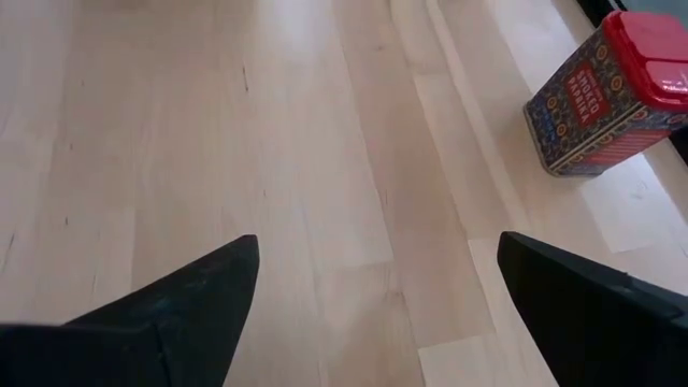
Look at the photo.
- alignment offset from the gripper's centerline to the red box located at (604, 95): Right 13.8 centimeters, up 4.0 centimeters.
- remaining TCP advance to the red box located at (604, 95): 11.0 centimeters.
